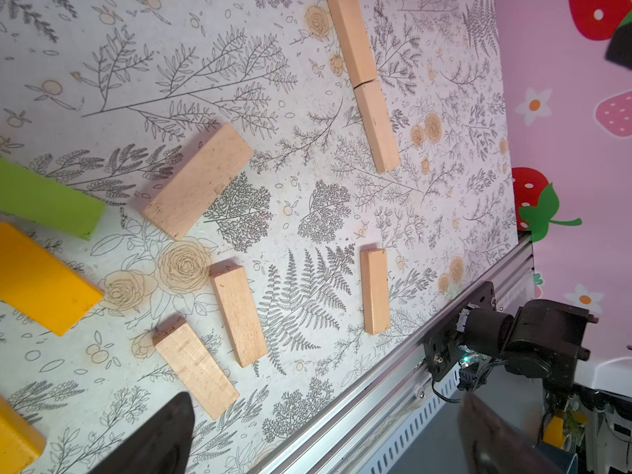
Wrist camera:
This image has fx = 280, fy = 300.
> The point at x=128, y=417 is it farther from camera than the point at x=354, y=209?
no
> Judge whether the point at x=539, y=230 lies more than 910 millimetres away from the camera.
no
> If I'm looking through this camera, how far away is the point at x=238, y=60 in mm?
237
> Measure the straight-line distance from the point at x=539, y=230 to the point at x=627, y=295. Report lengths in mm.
174
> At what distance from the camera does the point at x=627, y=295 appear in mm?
491
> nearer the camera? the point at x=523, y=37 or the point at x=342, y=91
point at x=342, y=91
